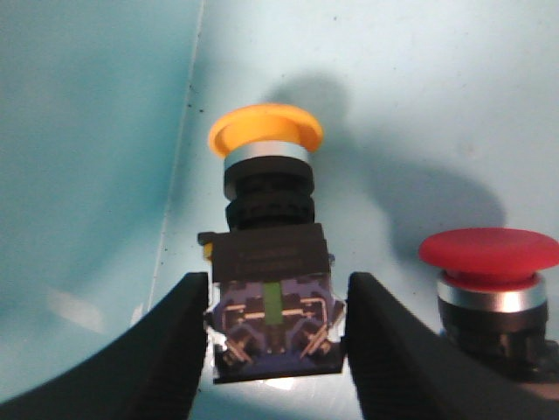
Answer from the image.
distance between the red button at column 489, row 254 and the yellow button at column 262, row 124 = 7.9 centimeters
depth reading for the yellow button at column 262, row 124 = 14.6 centimeters
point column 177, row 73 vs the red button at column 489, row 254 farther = point column 177, row 73
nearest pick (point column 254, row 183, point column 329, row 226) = point column 254, row 183
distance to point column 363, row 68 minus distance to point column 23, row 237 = 4.4 centimeters
